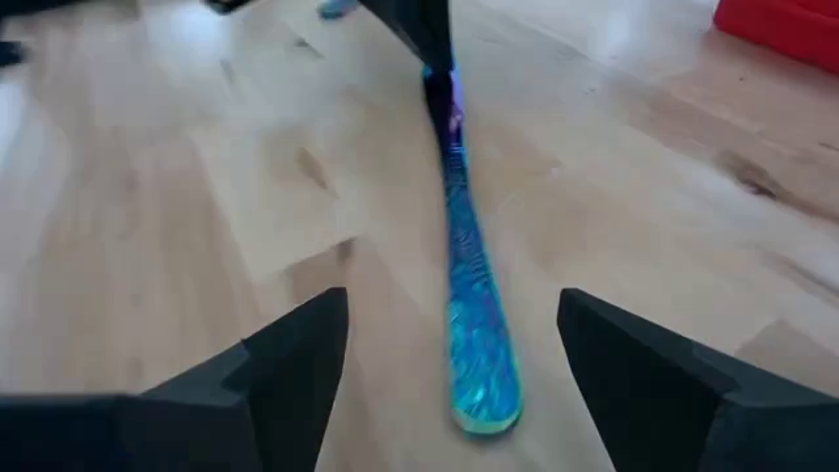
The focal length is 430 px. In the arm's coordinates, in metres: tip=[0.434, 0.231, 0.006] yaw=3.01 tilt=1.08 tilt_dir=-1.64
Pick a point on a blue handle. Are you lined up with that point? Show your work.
Blue handle: pixel (475, 344)
Spot straight below the gripper: (461, 341)
Gap right in the image ≈ 0.004 m
Gap up in the image ≈ -0.001 m
Image right, in the arm's axes = (cos(yaw), sin(yaw)) = (cos(3.01), sin(3.01)) = (-0.991, 0.131)
Image up, in the arm's axes = (-sin(yaw), cos(yaw)) = (-0.131, -0.991)
Move = gap right · image right + gap up · image up = 0.004 · (-0.991, 0.131) + (-0.001) · (-0.131, -0.991) = (-0.004, 0.002) m
Target = tip + move = (0.434, 0.231) + (-0.004, 0.002) = (0.430, 0.233) m
Length of the move = √((-0.004)² + 0.002²) = 0.004 m
Lined up (within 0.02 m)? 0.004 < 0.02, so yes
